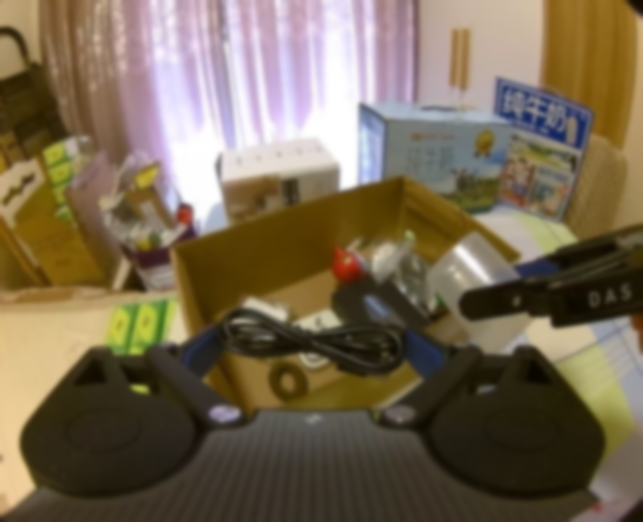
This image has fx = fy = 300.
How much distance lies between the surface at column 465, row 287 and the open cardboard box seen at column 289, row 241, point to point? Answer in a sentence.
A string stretched from the surface at column 465, row 287 to the open cardboard box seen at column 289, row 241 would measure 9.7 inches.
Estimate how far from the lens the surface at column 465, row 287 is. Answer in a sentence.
Seen from the camera, the surface at column 465, row 287 lies at a depth of 6.4 inches.
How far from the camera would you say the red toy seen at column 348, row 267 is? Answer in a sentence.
In this image, the depth of the red toy seen at column 348, row 267 is roughly 14.3 inches.
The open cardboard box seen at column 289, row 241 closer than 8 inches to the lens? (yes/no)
no
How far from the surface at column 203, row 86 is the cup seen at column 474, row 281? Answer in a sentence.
A string stretched from the cup seen at column 474, row 281 to the surface at column 203, row 86 would measure 53.4 inches.
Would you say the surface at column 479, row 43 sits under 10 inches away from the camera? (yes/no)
no
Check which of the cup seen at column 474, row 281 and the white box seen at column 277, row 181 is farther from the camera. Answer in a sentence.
Of the cup seen at column 474, row 281 and the white box seen at column 277, row 181, the more remote from the camera is the white box.
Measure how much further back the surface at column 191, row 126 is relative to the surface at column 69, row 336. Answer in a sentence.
Along the optical axis, the surface at column 191, row 126 is offset behind the surface at column 69, row 336 by 22.8 inches.
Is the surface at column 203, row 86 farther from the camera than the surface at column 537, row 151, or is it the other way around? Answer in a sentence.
Between the surface at column 203, row 86 and the surface at column 537, row 151, the greater distance from the camera belongs to the surface at column 203, row 86.
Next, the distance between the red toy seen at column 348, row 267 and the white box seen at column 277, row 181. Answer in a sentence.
The vector from the red toy seen at column 348, row 267 to the white box seen at column 277, row 181 has a length of 6.4 inches.
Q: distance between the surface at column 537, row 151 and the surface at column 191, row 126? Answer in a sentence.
The surface at column 537, row 151 and the surface at column 191, row 126 are 52.9 inches apart.
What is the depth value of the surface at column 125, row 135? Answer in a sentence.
The surface at column 125, row 135 is at a depth of 46.5 inches.
